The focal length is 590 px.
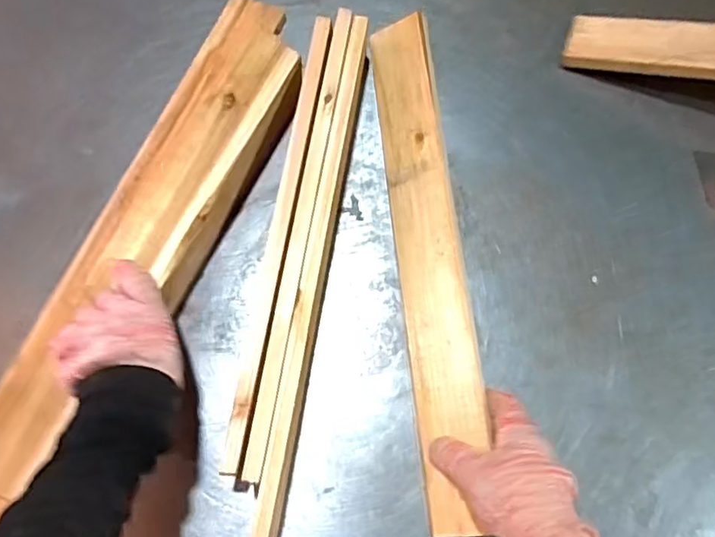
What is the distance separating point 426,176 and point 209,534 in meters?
0.37

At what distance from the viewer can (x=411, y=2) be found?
0.64 meters

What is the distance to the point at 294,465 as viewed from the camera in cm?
51.7

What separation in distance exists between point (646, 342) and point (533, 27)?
1.160 feet

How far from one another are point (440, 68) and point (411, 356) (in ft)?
1.00

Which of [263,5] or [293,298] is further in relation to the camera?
[263,5]

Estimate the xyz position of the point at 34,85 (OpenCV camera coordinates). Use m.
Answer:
(-0.334, -0.189, 0.616)

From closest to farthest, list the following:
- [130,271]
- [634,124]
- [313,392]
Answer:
[130,271]
[313,392]
[634,124]

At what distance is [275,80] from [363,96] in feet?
0.34

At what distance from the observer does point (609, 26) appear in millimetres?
620

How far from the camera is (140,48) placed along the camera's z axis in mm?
648

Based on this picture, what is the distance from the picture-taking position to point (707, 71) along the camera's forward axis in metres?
0.59

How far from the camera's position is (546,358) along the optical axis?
0.54m

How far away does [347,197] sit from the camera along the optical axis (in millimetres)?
592

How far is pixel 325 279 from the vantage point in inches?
22.29

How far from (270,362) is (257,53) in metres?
0.31

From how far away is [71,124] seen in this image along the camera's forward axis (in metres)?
0.61

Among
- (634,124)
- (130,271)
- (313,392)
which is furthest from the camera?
(634,124)

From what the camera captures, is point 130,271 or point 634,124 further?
point 634,124

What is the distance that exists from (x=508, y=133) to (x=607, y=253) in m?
0.16

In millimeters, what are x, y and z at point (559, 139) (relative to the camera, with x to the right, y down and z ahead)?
(205, -131, 607)

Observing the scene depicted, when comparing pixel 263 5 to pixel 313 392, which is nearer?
pixel 313 392

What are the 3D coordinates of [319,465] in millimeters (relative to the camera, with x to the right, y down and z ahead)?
(-33, 174, 517)
